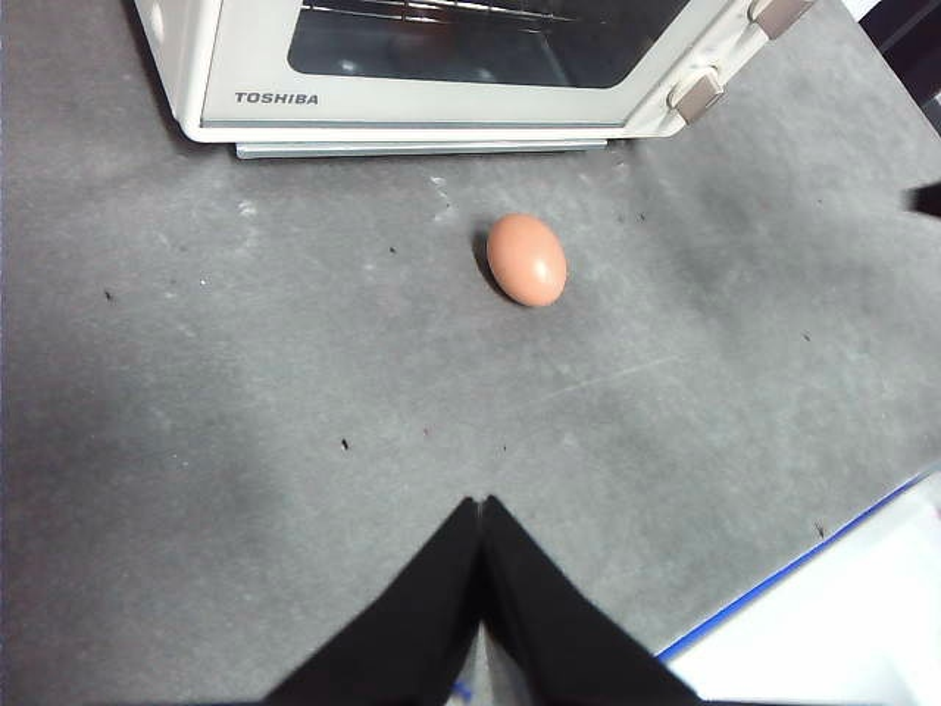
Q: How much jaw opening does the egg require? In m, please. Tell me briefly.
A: About 0.045 m.
